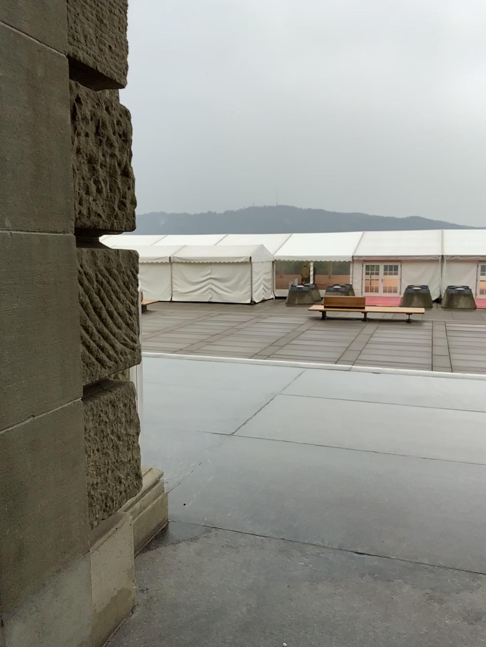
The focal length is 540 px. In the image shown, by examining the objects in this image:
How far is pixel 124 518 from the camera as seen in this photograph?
2.06 m

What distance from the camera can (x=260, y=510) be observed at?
296 cm

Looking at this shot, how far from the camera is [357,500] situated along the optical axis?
3.08 metres

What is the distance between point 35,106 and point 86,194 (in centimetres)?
32

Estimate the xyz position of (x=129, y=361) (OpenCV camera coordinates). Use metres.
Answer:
(-0.43, 0.15, 2.02)

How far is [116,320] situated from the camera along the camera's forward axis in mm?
1901

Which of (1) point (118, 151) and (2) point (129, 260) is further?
(2) point (129, 260)

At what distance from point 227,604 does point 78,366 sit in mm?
1197

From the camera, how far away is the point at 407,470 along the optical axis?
349cm

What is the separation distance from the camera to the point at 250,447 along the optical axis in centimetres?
394

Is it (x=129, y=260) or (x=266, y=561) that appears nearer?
(x=129, y=260)

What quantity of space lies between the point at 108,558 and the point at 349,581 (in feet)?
3.41

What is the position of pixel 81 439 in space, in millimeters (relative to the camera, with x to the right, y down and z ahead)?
(-515, 374, 1708)

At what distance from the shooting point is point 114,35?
5.85ft

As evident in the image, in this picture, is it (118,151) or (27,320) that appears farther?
(118,151)

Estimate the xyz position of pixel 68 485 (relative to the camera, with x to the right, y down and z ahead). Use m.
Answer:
(-0.54, 0.50, 1.65)

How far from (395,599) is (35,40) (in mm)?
2347

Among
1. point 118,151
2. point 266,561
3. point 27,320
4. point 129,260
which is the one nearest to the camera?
point 27,320

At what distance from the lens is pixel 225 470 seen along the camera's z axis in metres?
3.52

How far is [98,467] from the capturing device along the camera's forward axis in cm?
185

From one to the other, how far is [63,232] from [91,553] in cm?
107

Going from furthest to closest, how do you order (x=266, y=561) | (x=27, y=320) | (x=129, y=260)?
(x=266, y=561)
(x=129, y=260)
(x=27, y=320)

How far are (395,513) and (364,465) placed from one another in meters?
0.66
